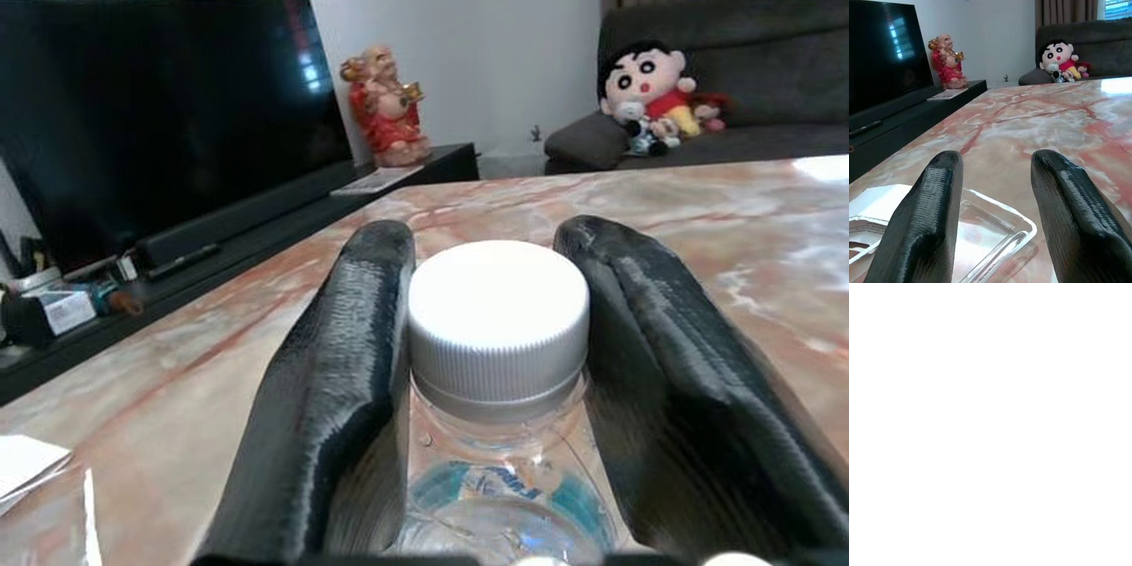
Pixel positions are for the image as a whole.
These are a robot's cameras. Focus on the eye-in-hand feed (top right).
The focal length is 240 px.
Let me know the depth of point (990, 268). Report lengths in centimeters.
20.3 centimeters.
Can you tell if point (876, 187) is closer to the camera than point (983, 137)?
Yes.
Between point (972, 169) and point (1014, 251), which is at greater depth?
Point (972, 169).
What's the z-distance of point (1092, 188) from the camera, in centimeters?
6.7 centimeters.
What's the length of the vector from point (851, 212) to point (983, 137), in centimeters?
26.9 centimeters.
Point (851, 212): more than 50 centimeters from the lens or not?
No.
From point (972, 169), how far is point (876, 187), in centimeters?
14.2 centimeters.
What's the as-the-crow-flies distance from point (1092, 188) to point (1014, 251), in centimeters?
16.3 centimeters.
